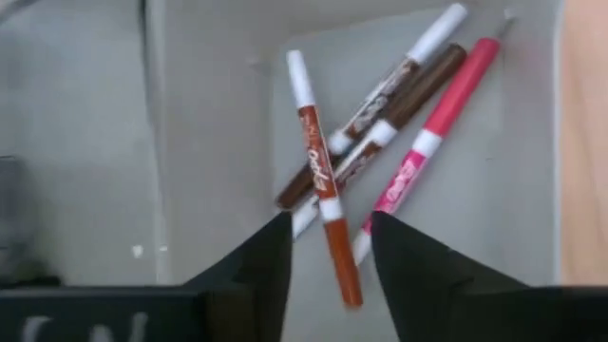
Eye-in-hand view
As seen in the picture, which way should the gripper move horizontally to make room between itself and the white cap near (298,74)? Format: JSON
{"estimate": "right"}
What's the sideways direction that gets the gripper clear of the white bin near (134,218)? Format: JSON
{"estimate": "right"}
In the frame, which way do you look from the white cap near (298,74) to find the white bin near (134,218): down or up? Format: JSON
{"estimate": "down"}
